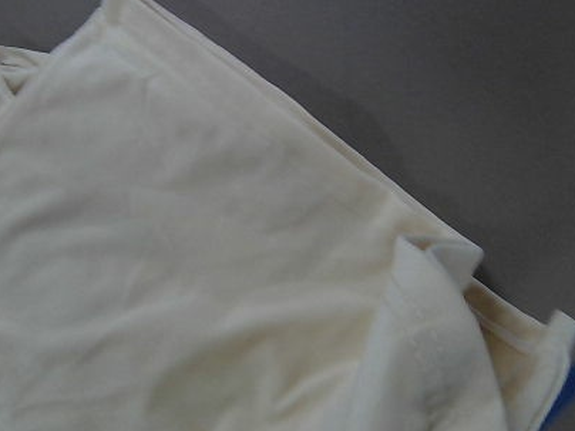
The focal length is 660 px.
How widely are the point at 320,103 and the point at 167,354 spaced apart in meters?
0.143

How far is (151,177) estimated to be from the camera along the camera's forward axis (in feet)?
1.058

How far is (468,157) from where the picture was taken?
1.029ft

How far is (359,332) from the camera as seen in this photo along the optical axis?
29.6 centimetres

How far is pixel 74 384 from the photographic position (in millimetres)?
323

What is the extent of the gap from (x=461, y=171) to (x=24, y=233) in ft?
0.720

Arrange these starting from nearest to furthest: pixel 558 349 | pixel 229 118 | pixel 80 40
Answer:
pixel 558 349 < pixel 229 118 < pixel 80 40

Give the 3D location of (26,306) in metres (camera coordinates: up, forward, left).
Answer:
(-0.046, 0.332, 0.131)

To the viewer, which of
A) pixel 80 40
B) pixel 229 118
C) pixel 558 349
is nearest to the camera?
pixel 558 349

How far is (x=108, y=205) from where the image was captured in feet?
1.071

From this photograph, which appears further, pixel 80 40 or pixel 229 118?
pixel 80 40

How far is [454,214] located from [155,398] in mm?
167

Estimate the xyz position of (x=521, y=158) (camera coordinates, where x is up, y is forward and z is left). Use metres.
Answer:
(0.027, 0.309, -0.110)

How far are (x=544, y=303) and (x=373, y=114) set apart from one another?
120 mm

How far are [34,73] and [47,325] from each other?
0.130 meters

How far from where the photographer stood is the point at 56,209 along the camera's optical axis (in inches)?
13.04

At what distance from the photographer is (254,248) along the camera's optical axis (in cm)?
31.1

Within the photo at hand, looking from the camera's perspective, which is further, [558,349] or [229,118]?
[229,118]

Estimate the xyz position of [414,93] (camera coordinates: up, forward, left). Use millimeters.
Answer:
(60, 318, -62)

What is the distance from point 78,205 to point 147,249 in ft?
0.140

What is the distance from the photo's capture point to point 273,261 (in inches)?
12.15

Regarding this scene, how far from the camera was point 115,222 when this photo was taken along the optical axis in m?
0.325
